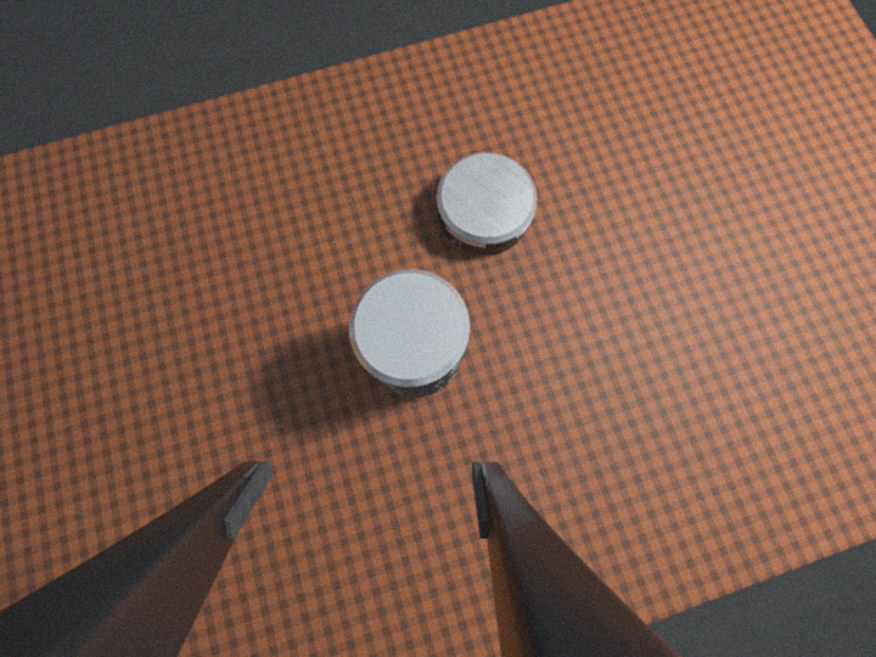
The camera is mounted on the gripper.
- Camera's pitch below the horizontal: 77°
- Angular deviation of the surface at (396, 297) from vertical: 90°
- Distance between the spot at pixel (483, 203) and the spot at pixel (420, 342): 159mm
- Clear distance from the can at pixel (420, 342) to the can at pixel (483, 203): 63mm
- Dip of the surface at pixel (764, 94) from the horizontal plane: 0°
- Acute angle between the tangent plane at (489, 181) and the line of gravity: 90°
